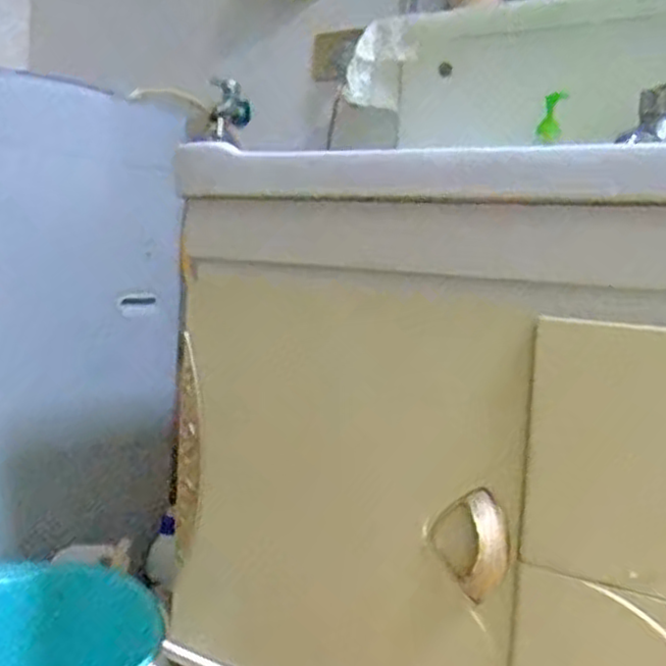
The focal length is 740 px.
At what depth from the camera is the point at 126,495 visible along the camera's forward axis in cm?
121.5

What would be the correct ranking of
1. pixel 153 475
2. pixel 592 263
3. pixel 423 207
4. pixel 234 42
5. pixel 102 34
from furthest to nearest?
pixel 102 34 > pixel 234 42 > pixel 153 475 > pixel 423 207 > pixel 592 263

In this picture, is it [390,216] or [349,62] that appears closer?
[390,216]

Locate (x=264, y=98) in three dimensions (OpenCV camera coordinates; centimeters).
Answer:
(-11.9, -41.1, 131.2)

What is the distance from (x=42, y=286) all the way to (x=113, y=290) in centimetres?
11.8

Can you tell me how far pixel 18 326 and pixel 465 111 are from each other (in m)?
0.797

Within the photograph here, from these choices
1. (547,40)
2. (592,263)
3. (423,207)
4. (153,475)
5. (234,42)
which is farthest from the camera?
(234,42)

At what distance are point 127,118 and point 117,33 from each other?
1.151 feet

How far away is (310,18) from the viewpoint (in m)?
1.215

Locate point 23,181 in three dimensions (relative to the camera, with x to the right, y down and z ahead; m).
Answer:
(-0.511, -0.252, 1.263)

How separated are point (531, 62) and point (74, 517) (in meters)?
0.969

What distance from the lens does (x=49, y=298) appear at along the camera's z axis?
1.259m

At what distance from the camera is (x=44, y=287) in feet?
4.144

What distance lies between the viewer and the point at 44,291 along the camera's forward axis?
4.138ft

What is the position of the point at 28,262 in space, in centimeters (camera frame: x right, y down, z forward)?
(-50.3, -11.7, 126.0)

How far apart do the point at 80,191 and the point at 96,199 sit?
1.22 inches

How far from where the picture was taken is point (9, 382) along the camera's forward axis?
48.58 inches

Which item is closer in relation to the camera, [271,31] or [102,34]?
[271,31]

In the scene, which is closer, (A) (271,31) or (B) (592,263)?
(B) (592,263)

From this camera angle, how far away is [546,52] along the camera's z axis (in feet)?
3.227

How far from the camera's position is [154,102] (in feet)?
4.332

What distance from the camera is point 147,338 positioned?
1.251 metres

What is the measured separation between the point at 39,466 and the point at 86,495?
87 millimetres
